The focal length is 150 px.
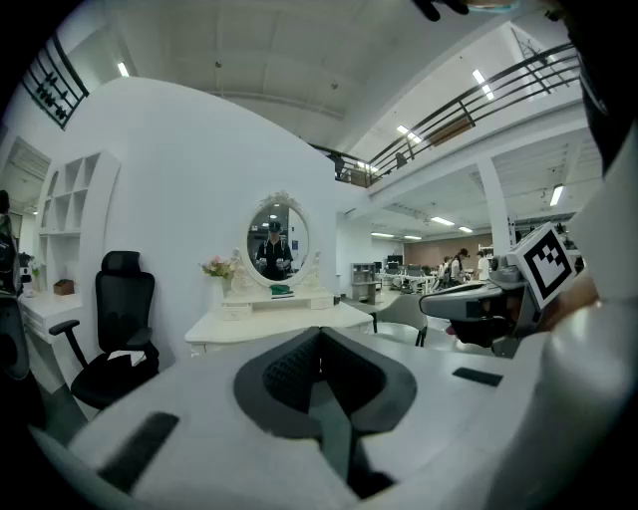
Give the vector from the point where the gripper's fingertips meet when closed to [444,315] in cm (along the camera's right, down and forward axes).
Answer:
(14.5, 2.2, 3.6)

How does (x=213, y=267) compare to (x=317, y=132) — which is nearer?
(x=213, y=267)

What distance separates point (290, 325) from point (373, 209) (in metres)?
3.655

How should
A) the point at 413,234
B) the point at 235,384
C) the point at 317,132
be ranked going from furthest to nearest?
1. the point at 413,234
2. the point at 317,132
3. the point at 235,384

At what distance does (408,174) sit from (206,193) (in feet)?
9.939

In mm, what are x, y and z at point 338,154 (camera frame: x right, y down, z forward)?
(508, -2582, 3483)

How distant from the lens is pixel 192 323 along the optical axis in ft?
2.702

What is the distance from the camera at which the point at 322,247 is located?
1207 mm

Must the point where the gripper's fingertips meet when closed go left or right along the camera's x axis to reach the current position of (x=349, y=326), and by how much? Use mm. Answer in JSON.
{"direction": "right", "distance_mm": 158}

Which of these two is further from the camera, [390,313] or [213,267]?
[390,313]

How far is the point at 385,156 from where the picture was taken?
11.562 ft

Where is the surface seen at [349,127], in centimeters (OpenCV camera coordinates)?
(79.6, -329.8, 321.4)

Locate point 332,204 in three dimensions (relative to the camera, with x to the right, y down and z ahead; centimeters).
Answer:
(11.9, -43.4, 128.1)

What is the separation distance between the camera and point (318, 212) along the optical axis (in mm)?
1217

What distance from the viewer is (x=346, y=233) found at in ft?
14.876

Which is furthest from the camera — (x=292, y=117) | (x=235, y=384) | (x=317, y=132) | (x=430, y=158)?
(x=317, y=132)

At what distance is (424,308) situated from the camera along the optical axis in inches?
6.69

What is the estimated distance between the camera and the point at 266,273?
3.449 ft

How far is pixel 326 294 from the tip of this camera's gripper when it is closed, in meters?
1.012

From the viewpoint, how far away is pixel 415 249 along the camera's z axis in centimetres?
573.0

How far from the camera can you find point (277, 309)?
0.978 metres

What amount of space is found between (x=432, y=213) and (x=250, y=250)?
5.012 m

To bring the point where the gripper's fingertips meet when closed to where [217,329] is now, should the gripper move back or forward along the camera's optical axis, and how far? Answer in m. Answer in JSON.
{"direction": "forward", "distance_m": 0.514}

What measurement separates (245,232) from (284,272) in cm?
40.2

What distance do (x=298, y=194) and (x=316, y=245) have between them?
433mm

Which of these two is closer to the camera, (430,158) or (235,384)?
(235,384)

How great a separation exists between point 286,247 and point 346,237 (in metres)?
3.598
